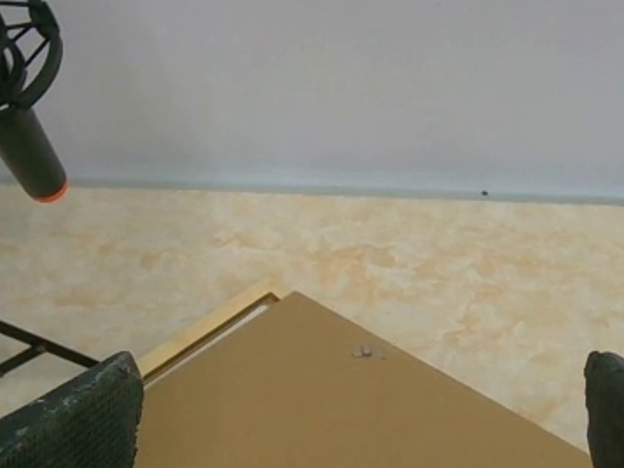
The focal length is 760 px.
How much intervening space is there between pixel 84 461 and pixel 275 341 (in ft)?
1.537

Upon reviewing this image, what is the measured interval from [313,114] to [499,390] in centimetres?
30.1

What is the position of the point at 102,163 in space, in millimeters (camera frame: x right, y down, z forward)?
(-195, -65, 724)

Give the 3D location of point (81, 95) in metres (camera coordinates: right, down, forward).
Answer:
(-0.197, -0.119, 0.671)

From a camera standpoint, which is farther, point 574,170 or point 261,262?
point 574,170

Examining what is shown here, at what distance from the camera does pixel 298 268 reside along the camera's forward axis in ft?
2.168

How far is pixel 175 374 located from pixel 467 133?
373mm

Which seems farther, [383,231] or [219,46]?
[383,231]

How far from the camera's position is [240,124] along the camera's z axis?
0.710 m

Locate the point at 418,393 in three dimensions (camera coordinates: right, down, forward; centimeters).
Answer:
(8.0, 12.0, 55.7)

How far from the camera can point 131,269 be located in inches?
24.99

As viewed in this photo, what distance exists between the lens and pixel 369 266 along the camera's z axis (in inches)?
26.46

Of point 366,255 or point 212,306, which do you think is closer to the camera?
point 212,306

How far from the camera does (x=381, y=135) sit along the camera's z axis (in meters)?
0.733

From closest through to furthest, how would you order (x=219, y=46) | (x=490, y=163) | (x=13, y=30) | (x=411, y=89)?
1. (x=13, y=30)
2. (x=219, y=46)
3. (x=411, y=89)
4. (x=490, y=163)

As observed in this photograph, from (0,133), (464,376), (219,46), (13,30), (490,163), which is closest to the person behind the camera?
(13,30)

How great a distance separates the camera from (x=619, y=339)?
64.8cm

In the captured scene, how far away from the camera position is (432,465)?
20.18 inches

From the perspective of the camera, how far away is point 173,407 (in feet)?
1.738

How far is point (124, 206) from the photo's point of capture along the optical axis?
2.252 ft

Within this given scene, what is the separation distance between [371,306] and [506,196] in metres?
0.240

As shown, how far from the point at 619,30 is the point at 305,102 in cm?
29.2

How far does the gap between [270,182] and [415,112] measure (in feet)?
0.516
